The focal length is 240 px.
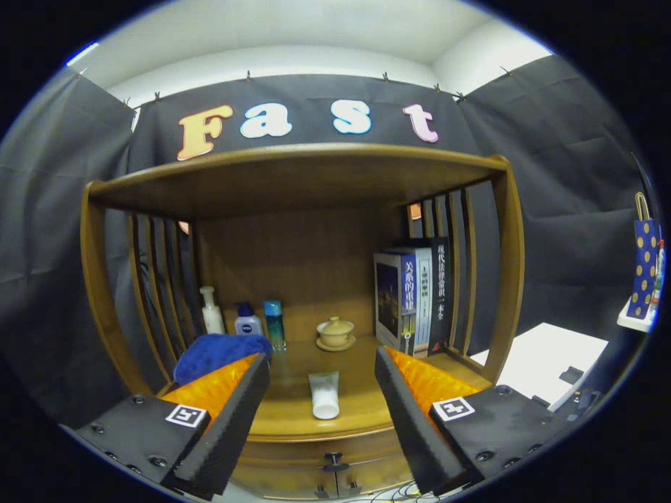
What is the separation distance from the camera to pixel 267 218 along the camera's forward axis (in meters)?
0.589

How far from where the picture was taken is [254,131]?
82.3 centimetres

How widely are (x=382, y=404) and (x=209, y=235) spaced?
0.594 metres

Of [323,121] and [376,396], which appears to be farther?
[323,121]

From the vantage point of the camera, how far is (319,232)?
0.609m

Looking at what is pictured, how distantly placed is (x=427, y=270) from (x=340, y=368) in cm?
30.5

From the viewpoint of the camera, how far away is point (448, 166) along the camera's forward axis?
0.984 feet

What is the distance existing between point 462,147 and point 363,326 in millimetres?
1086

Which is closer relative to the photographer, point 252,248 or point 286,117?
point 252,248

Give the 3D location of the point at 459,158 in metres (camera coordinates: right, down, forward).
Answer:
(0.174, -0.147, 0.275)

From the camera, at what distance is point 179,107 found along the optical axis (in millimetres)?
758

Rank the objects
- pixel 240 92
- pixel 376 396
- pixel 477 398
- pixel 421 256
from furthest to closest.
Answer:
1. pixel 240 92
2. pixel 421 256
3. pixel 376 396
4. pixel 477 398

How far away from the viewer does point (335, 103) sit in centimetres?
87.3

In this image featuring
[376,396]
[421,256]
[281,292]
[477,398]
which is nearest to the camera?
[477,398]

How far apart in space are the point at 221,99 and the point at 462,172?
1.087 m

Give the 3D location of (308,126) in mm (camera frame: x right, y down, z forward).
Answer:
(-101, -597, 856)

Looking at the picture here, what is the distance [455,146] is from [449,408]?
1.271 m

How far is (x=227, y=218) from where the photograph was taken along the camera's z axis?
57.3cm

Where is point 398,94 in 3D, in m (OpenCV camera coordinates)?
(0.334, -0.910, 0.924)

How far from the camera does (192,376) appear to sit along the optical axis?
318mm

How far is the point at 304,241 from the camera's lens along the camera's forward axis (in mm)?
605

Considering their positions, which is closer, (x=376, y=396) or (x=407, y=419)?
(x=407, y=419)

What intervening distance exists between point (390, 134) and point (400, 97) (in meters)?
0.322
